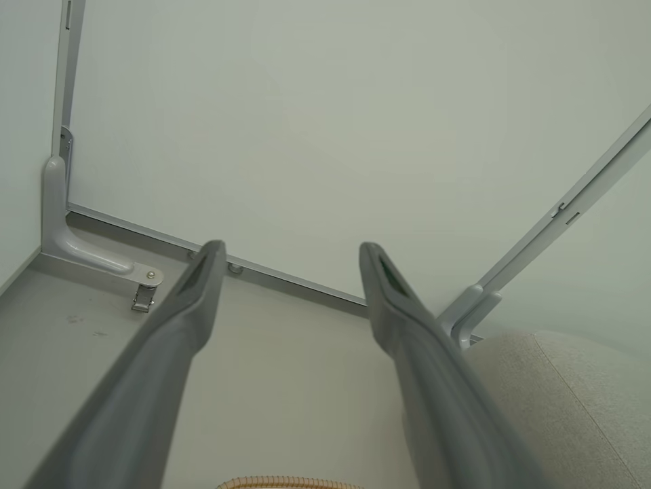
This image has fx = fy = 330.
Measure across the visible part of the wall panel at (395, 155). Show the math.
Actual size ~ 102.9 cm
Endpoints: (75, 155), (600, 155)
Size in the image = 600 - 75 = 525 px
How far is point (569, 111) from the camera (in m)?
0.583
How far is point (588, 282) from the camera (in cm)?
83.5
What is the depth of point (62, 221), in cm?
54.7
